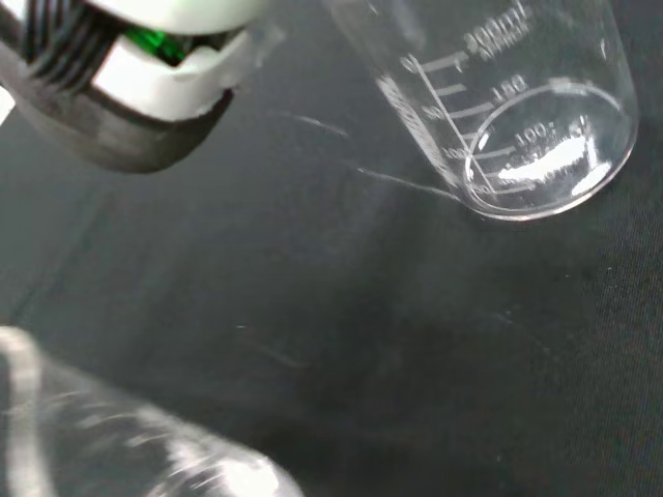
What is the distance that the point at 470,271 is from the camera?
212 millimetres

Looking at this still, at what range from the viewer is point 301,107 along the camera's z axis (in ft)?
1.06

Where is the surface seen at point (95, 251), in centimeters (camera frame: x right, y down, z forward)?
(-13.5, 0.1, 36.1)

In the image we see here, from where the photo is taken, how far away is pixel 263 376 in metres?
0.24

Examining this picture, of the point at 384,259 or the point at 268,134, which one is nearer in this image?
the point at 384,259

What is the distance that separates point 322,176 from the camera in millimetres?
284

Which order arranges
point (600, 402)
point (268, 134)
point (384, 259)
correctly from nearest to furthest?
point (600, 402) < point (384, 259) < point (268, 134)

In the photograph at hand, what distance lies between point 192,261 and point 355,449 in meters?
0.14

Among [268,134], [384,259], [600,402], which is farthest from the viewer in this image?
[268,134]

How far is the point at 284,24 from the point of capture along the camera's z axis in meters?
0.39

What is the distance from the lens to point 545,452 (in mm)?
169

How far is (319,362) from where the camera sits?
22.8cm

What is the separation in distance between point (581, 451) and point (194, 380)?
15.4cm

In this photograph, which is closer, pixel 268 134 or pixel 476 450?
pixel 476 450

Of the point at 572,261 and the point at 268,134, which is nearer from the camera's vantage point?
the point at 572,261

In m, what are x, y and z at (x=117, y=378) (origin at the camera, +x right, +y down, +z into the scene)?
(-0.098, 0.058, 0.288)

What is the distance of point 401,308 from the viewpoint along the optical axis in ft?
0.72

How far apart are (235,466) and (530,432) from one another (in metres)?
0.10

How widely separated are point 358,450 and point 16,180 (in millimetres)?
400

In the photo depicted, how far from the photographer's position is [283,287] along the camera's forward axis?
259 mm

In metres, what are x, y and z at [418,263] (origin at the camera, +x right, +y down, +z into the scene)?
(0.030, 0.005, 0.227)

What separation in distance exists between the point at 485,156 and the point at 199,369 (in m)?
0.14
